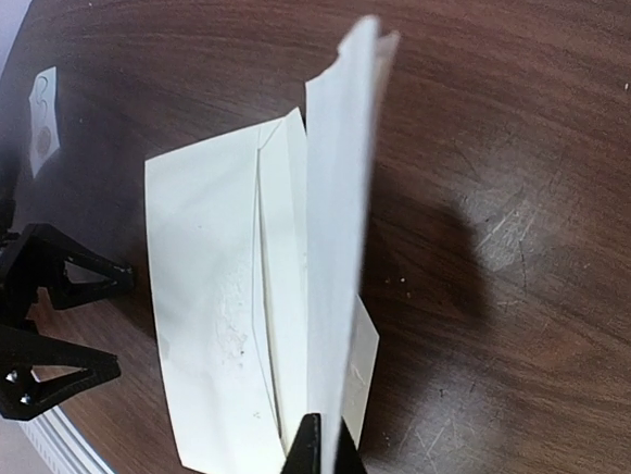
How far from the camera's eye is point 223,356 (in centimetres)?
20.6

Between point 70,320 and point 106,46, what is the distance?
0.253 metres

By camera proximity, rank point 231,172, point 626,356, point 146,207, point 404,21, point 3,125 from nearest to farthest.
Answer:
point 626,356, point 404,21, point 231,172, point 146,207, point 3,125

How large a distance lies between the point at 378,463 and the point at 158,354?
15.9cm

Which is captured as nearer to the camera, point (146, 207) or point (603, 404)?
point (603, 404)

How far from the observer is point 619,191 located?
127 mm

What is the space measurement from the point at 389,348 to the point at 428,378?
0.024 m

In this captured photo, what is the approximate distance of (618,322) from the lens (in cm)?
12.6

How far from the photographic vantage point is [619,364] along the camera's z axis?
12.4 cm

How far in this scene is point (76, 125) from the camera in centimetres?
28.1

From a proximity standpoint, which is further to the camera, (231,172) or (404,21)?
(231,172)

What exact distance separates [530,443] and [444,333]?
7.5cm

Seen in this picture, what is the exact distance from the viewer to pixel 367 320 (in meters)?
0.173

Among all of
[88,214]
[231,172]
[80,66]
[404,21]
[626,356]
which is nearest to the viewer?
[626,356]

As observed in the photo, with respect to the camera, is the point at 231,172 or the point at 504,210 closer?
the point at 504,210

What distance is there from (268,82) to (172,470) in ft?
0.920

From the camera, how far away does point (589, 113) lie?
0.132m

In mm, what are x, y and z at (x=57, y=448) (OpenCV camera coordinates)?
(-296, 244, 302)

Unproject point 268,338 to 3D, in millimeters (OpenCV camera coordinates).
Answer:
(-25, 55, 194)

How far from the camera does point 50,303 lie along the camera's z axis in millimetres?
295

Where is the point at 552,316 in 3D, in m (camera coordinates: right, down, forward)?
(0.106, 0.036, 0.140)

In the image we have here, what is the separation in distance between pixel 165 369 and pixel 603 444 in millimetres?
265

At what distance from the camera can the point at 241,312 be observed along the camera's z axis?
0.201m
